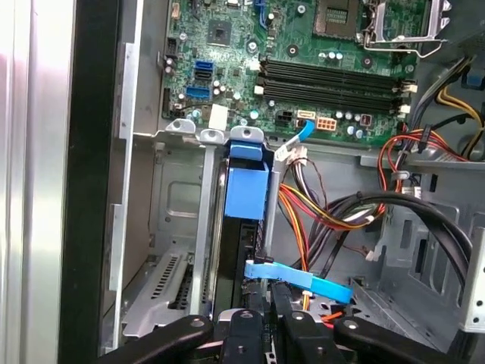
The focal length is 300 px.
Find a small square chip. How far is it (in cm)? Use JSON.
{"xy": [220, 28], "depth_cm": 28.7}
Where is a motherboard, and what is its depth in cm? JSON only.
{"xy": [286, 64], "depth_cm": 28.9}
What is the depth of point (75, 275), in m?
0.14
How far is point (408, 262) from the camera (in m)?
0.28
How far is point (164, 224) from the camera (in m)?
0.32
